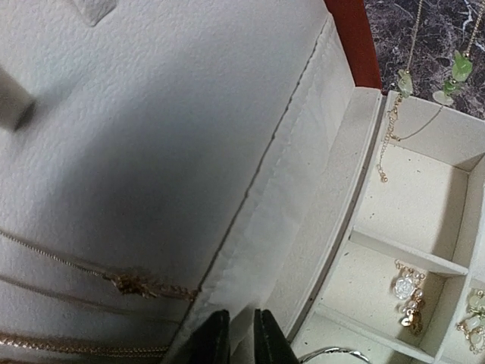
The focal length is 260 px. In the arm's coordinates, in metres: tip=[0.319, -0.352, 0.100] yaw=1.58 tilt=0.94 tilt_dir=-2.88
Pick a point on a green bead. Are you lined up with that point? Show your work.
Green bead: pixel (405, 83)
Spot straight below the gripper: (242, 320)
Error right in the picture ≈ 0.142 m
Error up in the picture ≈ 0.180 m
Picture right, in the arm's axes = (cos(yaw), sin(yaw)) = (cos(1.58), sin(1.58)) = (-0.009, 1.000)
Picture up, in the arm's axes = (-sin(yaw), cos(yaw)) = (-1.000, -0.009)
Move = error right × picture right + error up × picture up = 0.142 × (-0.009, 1.000) + 0.180 × (-1.000, -0.009) = (-0.181, 0.140) m
Target = tip + move = (0.319, -0.352) + (-0.181, 0.140) = (0.138, -0.212) m
Distance to move = √((-0.181)² + 0.140²) = 0.229 m
Lined up (within 0.02 m)? 0.229 ≥ 0.02, so no
